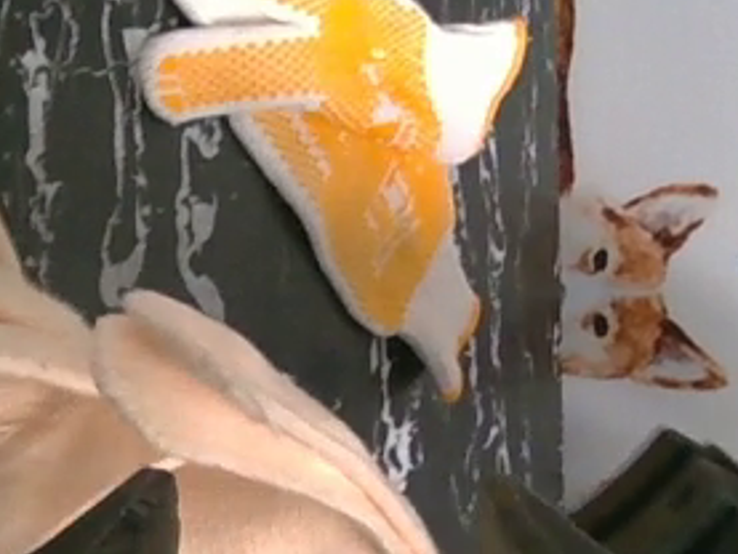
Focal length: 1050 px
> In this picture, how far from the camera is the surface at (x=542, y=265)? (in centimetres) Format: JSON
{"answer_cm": 68.8}
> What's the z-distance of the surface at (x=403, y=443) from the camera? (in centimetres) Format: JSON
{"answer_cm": 51.1}
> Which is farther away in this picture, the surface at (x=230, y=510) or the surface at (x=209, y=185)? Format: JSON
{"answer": "surface at (x=209, y=185)"}
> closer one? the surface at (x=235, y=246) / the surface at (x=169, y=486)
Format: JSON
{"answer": "surface at (x=169, y=486)"}
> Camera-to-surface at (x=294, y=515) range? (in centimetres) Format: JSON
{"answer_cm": 22.2}
